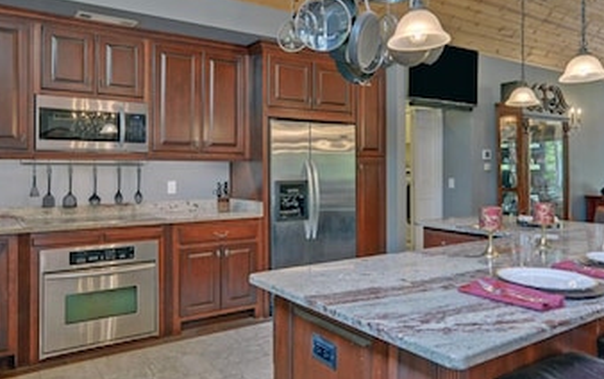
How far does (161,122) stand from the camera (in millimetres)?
4043

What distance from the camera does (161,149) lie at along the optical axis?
13.3 ft

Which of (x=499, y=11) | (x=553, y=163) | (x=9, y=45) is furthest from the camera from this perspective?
(x=553, y=163)

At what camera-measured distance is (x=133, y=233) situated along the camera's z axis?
3.62 metres

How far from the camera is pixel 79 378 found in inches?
122

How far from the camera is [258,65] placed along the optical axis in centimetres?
440

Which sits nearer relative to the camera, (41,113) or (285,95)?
(41,113)

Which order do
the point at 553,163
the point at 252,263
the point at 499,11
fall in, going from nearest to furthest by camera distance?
the point at 252,263, the point at 499,11, the point at 553,163

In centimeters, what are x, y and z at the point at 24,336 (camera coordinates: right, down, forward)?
(-179, 96, 326)

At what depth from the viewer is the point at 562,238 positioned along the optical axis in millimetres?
2783

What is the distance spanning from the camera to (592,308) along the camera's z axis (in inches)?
52.0

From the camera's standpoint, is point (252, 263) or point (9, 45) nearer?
point (9, 45)

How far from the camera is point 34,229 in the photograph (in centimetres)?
324

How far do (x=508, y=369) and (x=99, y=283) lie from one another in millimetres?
2862

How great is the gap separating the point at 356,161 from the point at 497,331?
12.5 feet

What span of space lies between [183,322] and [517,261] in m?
2.72

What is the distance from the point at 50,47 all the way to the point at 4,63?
315 mm

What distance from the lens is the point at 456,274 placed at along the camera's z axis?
1.80 meters

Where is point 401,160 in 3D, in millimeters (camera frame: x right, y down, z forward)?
(1050, -292, 5381)

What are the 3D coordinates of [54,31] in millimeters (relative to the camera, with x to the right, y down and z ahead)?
(-1695, -1070, 3645)

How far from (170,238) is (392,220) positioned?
8.12ft

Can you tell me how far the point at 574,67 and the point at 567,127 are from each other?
14.7 feet

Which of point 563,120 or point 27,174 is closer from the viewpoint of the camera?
point 27,174
